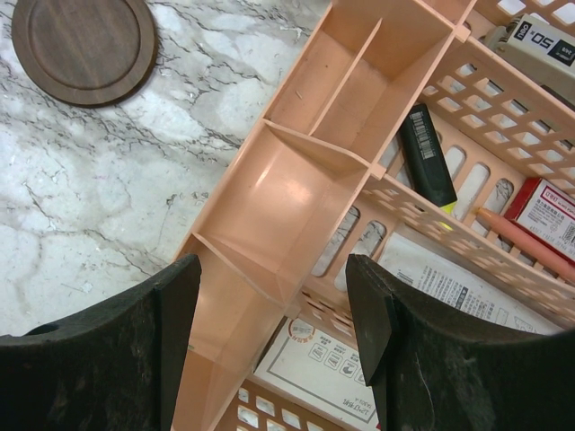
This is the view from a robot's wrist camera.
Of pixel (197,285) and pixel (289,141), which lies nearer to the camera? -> pixel (197,285)
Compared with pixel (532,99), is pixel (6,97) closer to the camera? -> no
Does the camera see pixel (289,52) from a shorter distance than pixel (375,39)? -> no
